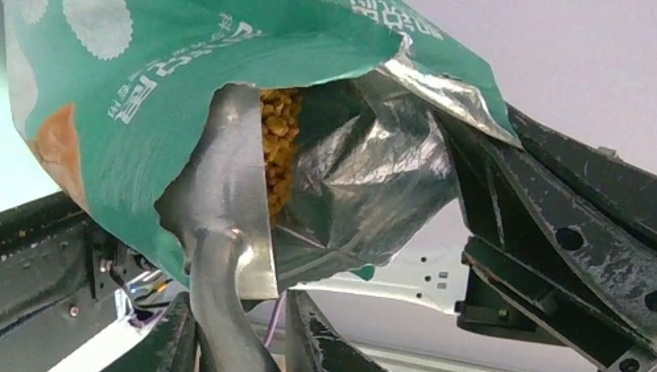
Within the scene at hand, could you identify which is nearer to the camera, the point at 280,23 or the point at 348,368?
the point at 348,368

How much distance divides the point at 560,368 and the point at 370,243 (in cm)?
72.4

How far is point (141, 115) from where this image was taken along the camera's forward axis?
158mm

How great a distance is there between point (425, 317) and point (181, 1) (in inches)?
30.13

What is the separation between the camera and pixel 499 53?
78.1 cm

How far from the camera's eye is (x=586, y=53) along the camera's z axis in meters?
0.76

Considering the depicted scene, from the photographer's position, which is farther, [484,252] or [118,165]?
[484,252]

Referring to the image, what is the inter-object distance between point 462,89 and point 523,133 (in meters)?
0.03

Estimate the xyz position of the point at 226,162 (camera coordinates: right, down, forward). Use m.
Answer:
(-0.027, -0.006, 0.148)

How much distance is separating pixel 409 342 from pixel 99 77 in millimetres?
791

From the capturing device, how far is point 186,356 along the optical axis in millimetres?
97

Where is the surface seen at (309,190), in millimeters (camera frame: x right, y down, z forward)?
(-8, 2, 218)

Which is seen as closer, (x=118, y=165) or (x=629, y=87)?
(x=118, y=165)

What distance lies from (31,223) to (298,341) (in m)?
0.41

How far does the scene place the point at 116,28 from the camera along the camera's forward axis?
0.580 feet

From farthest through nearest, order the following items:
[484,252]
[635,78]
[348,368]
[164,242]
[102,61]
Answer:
1. [635,78]
2. [484,252]
3. [102,61]
4. [164,242]
5. [348,368]

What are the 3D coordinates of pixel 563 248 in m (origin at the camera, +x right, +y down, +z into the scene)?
(0.081, 0.022, 0.209)

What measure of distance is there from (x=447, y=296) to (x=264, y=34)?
1.356 ft

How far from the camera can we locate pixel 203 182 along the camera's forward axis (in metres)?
0.15

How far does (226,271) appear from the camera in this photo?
134mm

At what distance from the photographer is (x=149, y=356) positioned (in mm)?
92

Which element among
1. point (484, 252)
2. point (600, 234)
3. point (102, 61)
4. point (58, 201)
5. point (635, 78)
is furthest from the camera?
point (635, 78)

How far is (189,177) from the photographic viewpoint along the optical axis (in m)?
0.15
